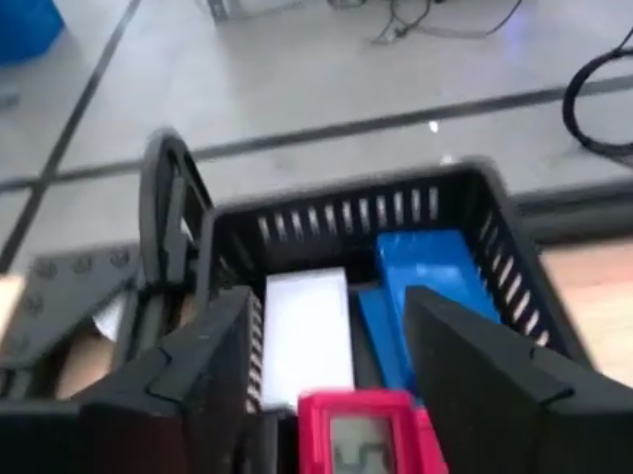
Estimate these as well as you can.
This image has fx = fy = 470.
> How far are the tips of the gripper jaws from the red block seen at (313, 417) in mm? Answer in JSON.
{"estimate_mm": 48}
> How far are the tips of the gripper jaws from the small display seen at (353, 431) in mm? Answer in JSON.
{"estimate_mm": 54}
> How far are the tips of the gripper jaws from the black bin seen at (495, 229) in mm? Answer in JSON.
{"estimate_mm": 85}
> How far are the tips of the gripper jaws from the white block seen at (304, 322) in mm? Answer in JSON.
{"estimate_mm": 69}
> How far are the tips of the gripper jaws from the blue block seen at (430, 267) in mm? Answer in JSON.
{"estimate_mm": 78}
